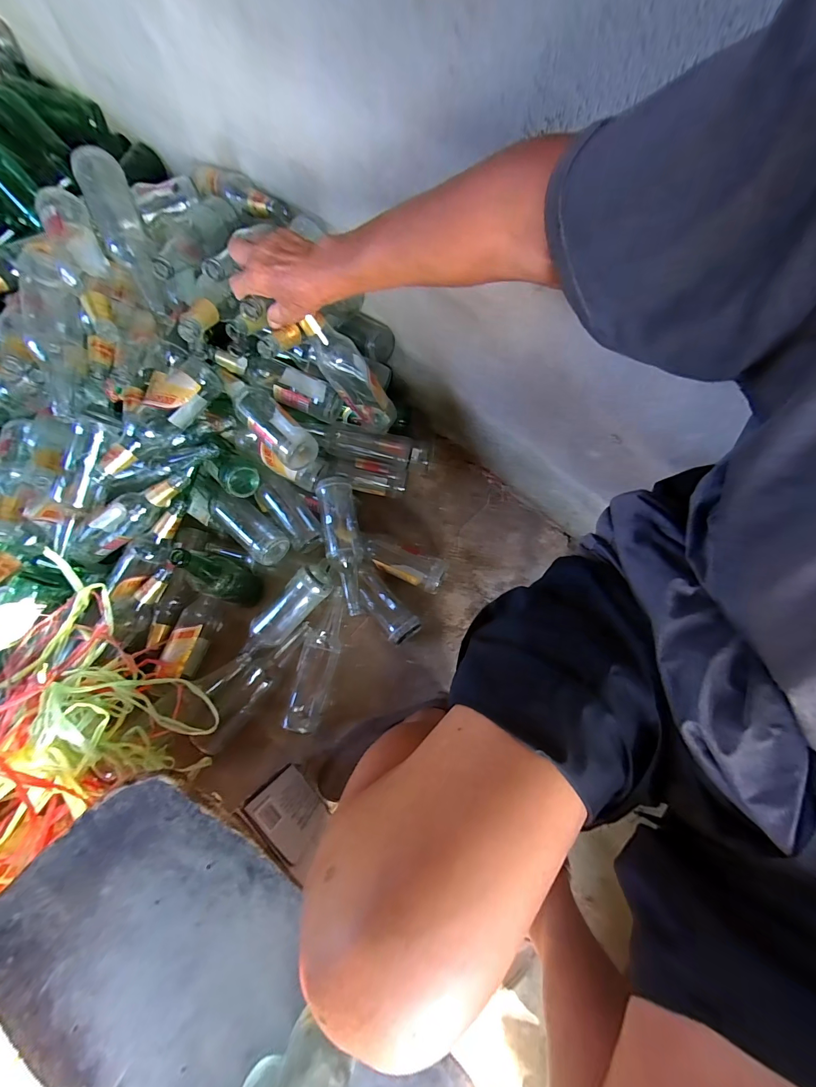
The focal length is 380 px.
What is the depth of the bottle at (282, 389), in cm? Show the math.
Edges: (215, 353), (344, 412)
Actual size ≈ 26.9 cm
Size in pixels = √((344 - 215)² + (412 - 353)²) = 142 px
Depth = focal length · actual size / size in pixels = 380 · 26.9 / 142 = 72.0 cm
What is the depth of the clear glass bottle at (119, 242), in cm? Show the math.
Edges: (88, 145), (155, 315)
Actual size ≈ 29.5 cm
Size in pixels = √((155 - 88)² + (315 - 145)²) = 183 px
Depth = focal length · actual size / size in pixels = 380 · 29.5 / 183 = 61.3 cm
